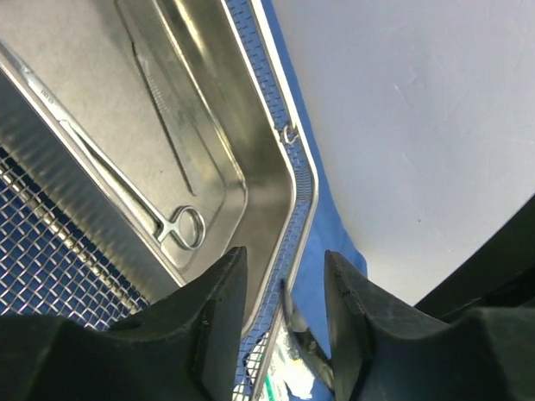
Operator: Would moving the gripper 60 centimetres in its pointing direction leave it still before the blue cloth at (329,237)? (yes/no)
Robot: no
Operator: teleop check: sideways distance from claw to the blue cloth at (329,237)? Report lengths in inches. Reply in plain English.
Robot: The TCP must translate sideways to align with the blue cloth at (329,237), by 2.4 inches right.
